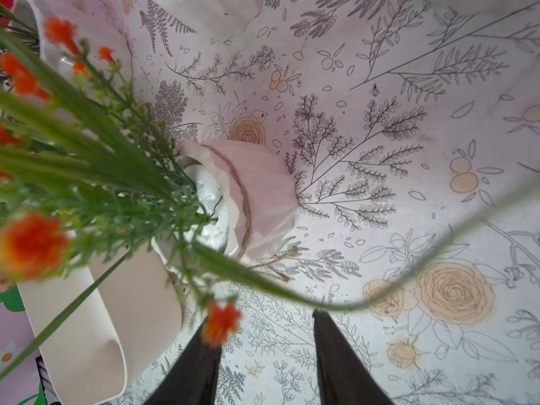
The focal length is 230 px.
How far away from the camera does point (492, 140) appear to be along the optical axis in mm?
129

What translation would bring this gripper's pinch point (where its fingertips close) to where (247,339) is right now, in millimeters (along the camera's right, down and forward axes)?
(-23, 84, 143)

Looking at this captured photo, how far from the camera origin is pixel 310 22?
16.5cm

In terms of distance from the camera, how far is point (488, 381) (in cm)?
14.7

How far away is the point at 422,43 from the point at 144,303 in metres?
0.311

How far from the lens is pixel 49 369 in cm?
33.0

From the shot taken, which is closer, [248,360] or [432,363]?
[432,363]

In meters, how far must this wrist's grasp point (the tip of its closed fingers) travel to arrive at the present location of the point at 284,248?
0.108

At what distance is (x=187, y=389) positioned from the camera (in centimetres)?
6.1

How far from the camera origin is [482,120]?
5.11 inches

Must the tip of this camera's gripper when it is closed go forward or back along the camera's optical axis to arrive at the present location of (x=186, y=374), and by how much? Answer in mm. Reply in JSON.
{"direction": "back", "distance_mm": 31}

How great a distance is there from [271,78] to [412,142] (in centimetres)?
11.4

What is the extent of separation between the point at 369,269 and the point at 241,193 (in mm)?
111

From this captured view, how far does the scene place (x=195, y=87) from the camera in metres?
0.225

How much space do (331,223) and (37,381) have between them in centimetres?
93.0

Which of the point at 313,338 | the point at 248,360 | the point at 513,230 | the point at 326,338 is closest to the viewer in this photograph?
the point at 326,338

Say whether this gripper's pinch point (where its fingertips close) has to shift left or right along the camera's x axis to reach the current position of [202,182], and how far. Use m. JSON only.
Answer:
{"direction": "left", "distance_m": 0.043}

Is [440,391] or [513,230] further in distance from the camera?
[440,391]

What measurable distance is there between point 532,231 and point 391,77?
0.113 metres

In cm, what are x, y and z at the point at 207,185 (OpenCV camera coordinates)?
(-4.1, -1.1, 14.8)

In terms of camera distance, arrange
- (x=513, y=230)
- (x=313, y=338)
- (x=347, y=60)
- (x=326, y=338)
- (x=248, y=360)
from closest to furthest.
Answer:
(x=326, y=338) → (x=513, y=230) → (x=347, y=60) → (x=313, y=338) → (x=248, y=360)

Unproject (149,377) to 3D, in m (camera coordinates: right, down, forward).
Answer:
(-0.186, 0.250, 0.348)

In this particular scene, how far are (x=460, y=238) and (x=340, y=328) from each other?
106mm

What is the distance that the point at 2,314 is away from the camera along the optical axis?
57.3cm

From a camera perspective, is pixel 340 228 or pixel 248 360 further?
pixel 248 360

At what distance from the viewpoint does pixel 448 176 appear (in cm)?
14.1

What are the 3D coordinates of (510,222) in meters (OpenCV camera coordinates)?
(0.135, 0.011, 0.131)
